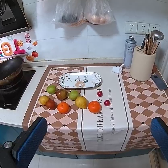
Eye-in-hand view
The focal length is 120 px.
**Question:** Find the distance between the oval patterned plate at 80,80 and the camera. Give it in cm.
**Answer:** 82.9 centimetres

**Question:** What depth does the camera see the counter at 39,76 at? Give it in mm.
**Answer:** 884 millimetres

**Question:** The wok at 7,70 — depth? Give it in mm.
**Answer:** 811 millimetres

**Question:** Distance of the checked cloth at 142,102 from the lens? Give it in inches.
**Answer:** 27.0 inches

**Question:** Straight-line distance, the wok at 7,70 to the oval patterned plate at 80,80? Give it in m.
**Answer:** 0.626 metres

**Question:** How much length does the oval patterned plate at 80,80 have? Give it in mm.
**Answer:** 291 millimetres

